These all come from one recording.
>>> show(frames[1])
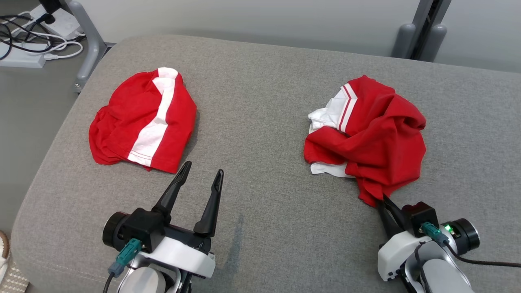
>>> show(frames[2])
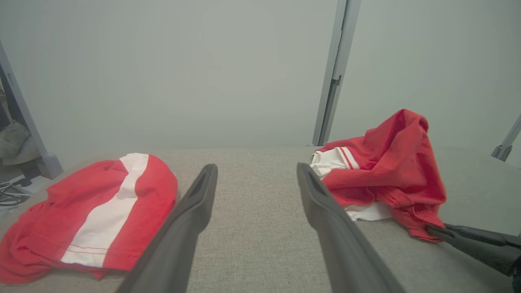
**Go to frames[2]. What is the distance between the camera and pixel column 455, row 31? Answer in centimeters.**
65.9 cm

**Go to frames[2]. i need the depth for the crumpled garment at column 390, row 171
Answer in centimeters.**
23.5 cm

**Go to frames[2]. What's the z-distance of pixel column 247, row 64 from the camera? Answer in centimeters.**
62.1 cm

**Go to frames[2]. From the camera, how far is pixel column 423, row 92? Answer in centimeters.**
75.4 cm

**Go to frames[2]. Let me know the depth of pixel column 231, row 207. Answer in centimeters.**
27.1 cm

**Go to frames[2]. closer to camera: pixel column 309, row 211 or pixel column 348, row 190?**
Pixel column 309, row 211

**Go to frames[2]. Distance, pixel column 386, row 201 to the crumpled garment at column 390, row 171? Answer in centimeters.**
4.3 cm

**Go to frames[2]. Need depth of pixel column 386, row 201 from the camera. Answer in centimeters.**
25.2 cm

